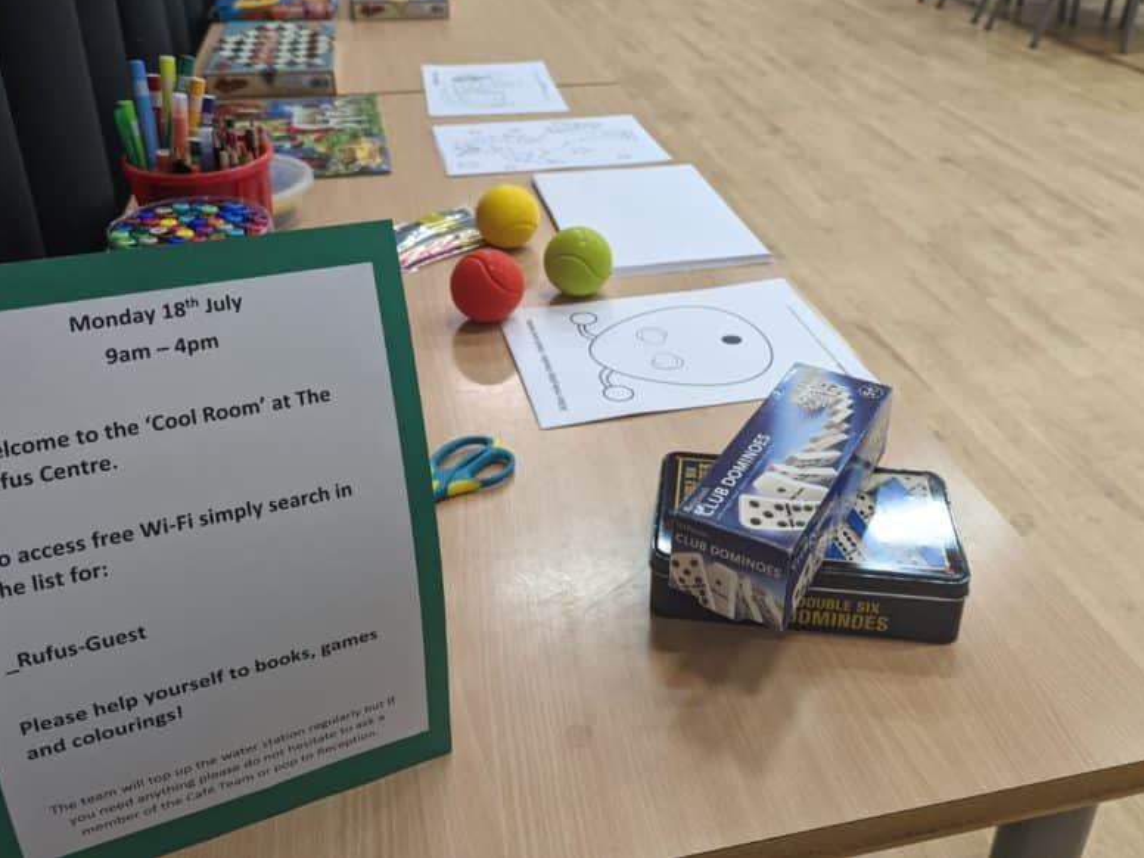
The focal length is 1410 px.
Need to know how long the board game box at column 851, row 569 is before moving on.
A) 5 inches
B) 8 inches
C) 12 inches
B)
How far does the sheet of paper with drawing at column 668, row 350 lie from the point of view of this shot?
A) 21 inches
B) 46 inches
C) 100 inches
B)
How far off is the board game box at column 851, row 569 from whoever took this picture?
A) 13 inches
B) 21 inches
C) 34 inches
D) 56 inches
C)
Give your best guess for how wide the bundle of coloured pens at column 182, row 123 is. Measure in inches.
5 inches
camera to the bundle of coloured pens at column 182, row 123 distance pls
A) 22 inches
B) 10 inches
C) 48 inches
D) 5 inches
C)
